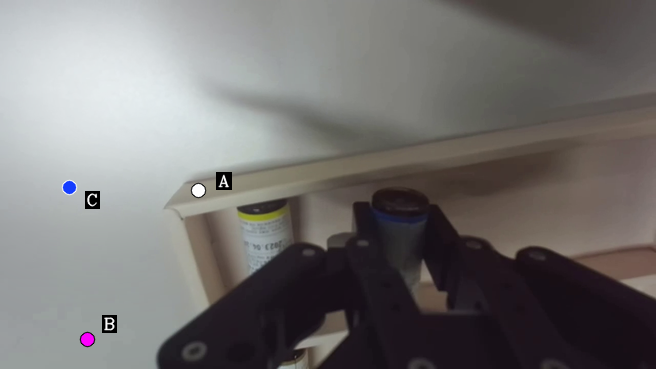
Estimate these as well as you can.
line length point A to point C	6.3 cm.
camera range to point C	17.8 cm.
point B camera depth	21.3 cm.
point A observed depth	17.4 cm.
